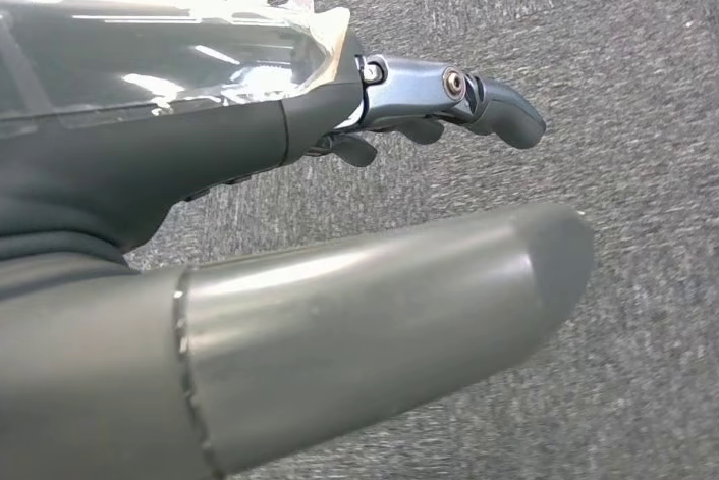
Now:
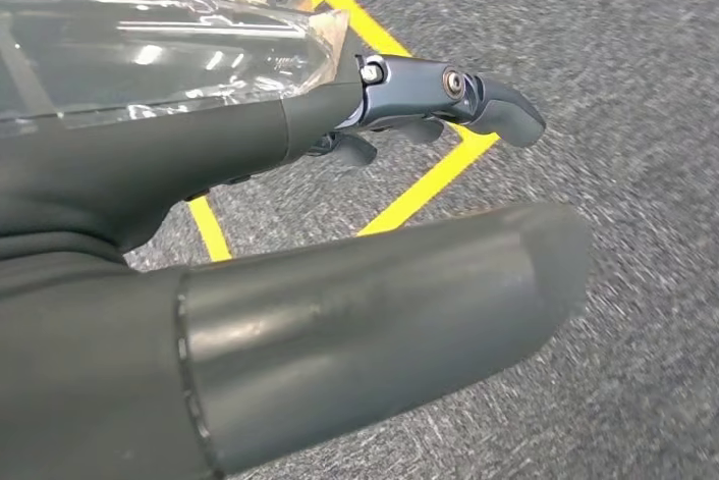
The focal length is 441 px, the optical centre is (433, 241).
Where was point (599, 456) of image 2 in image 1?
out of view
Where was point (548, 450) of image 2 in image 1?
out of view
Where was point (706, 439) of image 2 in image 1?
out of view
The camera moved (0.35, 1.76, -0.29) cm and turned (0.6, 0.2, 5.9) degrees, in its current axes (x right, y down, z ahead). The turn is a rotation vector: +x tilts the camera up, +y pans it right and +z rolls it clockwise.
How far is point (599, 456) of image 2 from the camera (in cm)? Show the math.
Same point in image 1: out of view, so can't triangulate
Depth ≈ 28.4 cm
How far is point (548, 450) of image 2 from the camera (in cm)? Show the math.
Same point in image 1: out of view, so can't triangulate
Depth ≈ 29.3 cm
